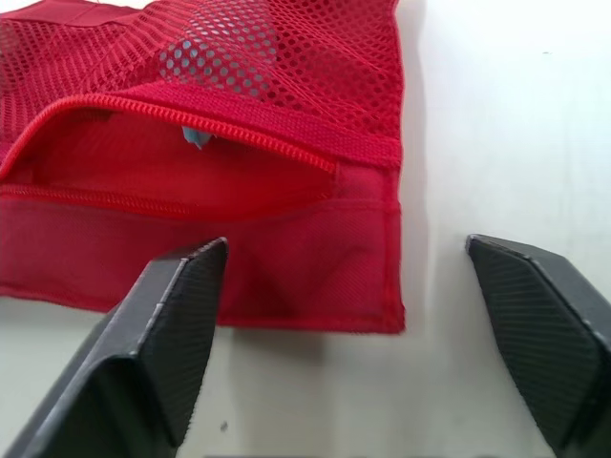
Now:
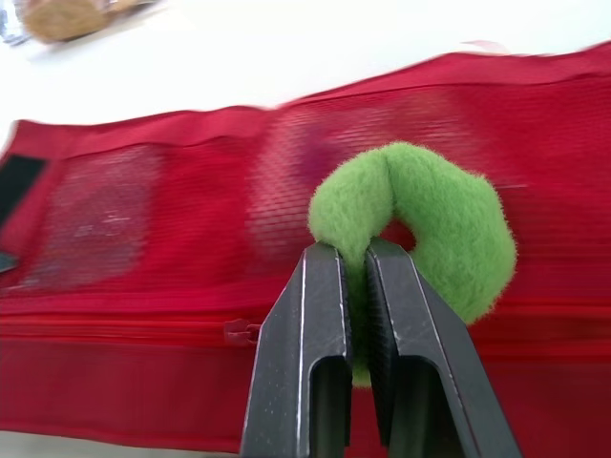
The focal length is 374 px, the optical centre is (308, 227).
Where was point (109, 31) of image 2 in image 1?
out of view
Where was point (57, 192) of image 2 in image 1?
out of view
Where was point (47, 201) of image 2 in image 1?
out of view
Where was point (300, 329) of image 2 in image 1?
moved
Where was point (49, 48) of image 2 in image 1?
out of view
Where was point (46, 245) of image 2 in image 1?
out of view
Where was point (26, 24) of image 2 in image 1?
out of view
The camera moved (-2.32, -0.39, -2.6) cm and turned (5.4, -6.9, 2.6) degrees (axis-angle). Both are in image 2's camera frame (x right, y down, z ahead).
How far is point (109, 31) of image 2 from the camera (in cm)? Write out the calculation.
Same point in image 1: out of view, so can't triangulate
Estimated depth ≈ 45.6 cm
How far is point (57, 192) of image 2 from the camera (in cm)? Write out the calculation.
Same point in image 1: out of view, so can't triangulate
Estimated depth ≈ 19.3 cm
